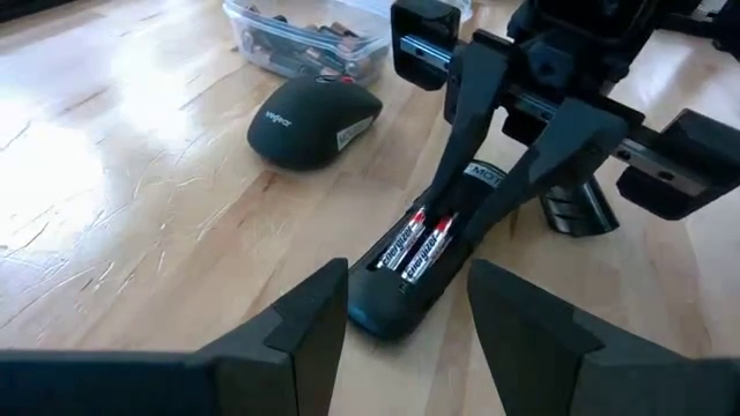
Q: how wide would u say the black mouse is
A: ~5.7 cm
